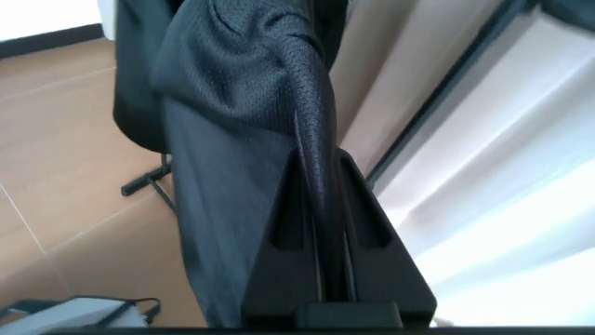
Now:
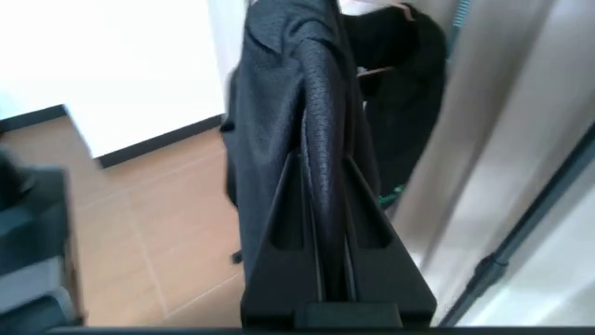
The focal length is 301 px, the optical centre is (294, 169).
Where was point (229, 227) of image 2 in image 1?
[116, 158]
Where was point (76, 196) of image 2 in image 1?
out of view
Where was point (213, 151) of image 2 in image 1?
[89, 70]
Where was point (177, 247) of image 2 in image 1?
[49, 181]
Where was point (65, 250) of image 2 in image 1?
out of view
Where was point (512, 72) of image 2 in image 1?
[398, 26]
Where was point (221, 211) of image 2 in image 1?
[105, 141]
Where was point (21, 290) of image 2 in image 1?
out of view
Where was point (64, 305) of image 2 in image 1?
out of view
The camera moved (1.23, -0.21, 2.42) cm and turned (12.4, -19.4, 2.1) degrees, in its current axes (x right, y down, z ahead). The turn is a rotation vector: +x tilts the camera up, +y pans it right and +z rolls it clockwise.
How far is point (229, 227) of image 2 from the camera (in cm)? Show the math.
In image 1: (116, 158)
Lens distortion: small
Without the rotation = (116, 158) rotated by (-12.4, 19.4, -2.1) degrees = (234, 226)
Parallax in x = 234 − 229 = 5 px, too small to triangulate
Estimated depth ≈ 138.6 cm
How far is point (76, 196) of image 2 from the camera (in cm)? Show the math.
In image 1: out of view, so can't triangulate
Estimated depth ≈ 149.6 cm
